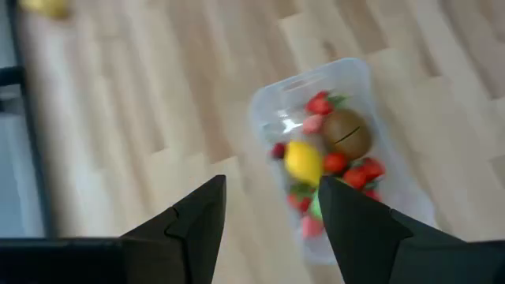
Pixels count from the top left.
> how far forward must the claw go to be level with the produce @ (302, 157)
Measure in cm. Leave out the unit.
19.0
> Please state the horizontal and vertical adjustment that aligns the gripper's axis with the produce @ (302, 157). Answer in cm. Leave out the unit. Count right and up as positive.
[4.7, -6.5]
